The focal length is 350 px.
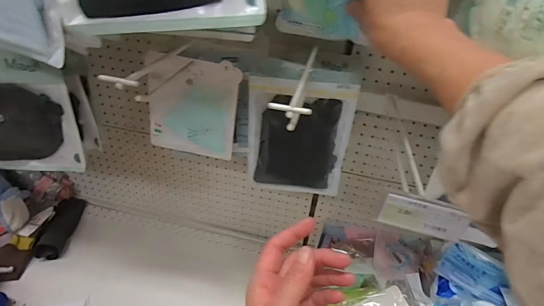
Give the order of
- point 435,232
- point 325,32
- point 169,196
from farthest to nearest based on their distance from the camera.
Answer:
point 169,196
point 325,32
point 435,232

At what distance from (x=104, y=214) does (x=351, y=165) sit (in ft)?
2.38

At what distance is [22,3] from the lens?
1.125 ft

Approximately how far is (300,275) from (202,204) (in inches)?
29.60

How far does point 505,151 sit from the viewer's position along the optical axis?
0.692 feet

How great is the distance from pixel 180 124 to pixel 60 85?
180 millimetres

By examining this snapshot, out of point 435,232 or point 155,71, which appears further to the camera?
point 155,71

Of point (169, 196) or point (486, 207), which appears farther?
point (169, 196)

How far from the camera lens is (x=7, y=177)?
93.3cm

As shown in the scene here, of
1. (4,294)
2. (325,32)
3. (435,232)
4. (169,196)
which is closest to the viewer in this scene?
(435,232)

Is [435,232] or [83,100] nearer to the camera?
[435,232]

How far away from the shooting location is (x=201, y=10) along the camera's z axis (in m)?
0.32

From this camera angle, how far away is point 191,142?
0.62m

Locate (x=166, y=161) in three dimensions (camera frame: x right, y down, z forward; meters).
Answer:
(-0.282, 0.025, 0.936)

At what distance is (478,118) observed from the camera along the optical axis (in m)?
0.23

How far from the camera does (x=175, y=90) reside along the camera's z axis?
0.58 m

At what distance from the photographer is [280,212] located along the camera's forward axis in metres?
0.95

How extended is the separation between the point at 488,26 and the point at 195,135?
44.4 cm

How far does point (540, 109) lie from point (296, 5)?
35.6cm

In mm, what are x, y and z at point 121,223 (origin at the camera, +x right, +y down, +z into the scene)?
(-431, 206, 998)

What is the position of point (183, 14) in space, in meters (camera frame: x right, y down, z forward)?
(-0.077, -0.119, 0.314)

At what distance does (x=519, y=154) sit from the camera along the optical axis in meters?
0.20

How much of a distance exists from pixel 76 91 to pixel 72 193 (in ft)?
2.03
